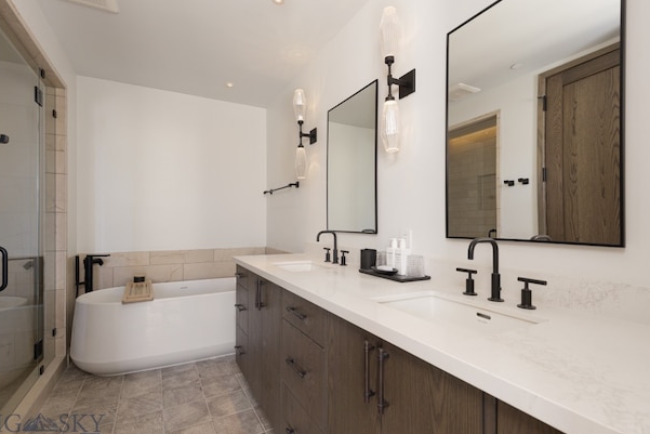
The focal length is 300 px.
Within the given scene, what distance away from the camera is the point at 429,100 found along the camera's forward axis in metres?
1.51

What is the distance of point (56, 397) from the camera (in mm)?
2003

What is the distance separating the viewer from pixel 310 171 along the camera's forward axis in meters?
2.63

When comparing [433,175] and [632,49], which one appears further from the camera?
[433,175]

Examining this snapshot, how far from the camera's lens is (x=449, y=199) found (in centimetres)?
139

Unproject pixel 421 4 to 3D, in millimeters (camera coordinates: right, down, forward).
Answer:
(481, -1061, 1550)

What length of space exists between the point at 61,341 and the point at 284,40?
3.00 meters

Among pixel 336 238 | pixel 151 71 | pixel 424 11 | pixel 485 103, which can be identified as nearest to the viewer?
pixel 485 103

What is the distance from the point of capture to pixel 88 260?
278cm

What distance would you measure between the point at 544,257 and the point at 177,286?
3.13m

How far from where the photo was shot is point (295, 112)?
266cm

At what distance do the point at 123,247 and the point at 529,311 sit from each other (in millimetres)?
3366

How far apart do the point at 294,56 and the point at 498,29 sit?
1.71 meters

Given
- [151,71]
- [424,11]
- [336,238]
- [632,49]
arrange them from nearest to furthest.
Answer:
[632,49] < [424,11] < [336,238] < [151,71]

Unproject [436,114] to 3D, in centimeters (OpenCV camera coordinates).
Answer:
(53, -49, 147)

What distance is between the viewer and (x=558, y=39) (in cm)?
104

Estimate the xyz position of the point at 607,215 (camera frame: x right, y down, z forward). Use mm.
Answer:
(830, -3, 913)

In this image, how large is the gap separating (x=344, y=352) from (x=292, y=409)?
581mm

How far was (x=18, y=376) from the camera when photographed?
5.94ft

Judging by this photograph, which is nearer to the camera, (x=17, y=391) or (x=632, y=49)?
(x=632, y=49)

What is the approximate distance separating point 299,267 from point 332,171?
0.76m

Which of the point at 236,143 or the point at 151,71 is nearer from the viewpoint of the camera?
the point at 151,71

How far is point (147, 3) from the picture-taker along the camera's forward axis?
1913 mm
